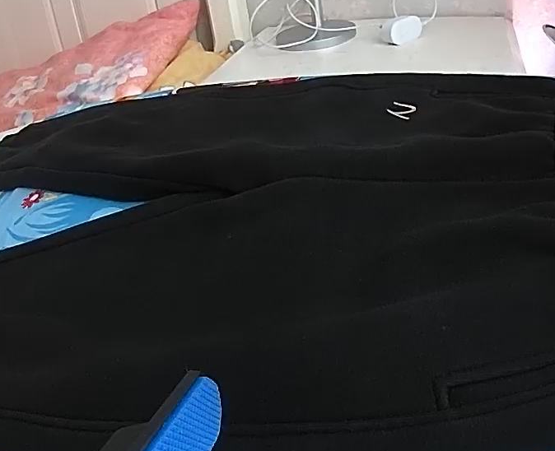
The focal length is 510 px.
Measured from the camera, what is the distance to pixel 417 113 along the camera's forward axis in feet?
1.58

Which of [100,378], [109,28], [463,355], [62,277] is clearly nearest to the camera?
[463,355]

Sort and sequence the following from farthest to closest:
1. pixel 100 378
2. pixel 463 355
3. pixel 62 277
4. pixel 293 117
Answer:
1. pixel 293 117
2. pixel 62 277
3. pixel 100 378
4. pixel 463 355

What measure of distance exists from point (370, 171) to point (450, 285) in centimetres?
13.0

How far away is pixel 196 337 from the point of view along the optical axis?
1.020 feet

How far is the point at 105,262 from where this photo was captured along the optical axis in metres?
0.40

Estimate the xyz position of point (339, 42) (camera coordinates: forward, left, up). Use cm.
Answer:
(86.1, -9.8, 32.5)

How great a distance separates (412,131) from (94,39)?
2.704 feet

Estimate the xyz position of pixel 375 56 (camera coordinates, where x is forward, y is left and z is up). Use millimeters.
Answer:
(776, -147, 272)

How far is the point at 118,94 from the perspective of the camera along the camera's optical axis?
0.81 m

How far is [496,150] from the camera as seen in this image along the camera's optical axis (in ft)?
1.22

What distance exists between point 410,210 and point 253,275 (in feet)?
0.39

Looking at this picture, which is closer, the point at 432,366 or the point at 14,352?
the point at 432,366

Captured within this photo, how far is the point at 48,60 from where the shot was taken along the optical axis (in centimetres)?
110.5

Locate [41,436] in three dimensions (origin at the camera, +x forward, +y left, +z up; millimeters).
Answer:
(280, 158, -127)

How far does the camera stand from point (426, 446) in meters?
0.22

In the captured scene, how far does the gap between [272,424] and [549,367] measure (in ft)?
0.50

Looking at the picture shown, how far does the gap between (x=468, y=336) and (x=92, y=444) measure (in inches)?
8.99

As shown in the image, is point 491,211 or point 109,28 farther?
point 109,28

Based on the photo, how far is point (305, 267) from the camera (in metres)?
0.33

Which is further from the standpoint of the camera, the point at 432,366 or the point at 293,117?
the point at 293,117

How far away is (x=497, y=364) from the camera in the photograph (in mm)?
242

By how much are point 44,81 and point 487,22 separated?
90.1 cm
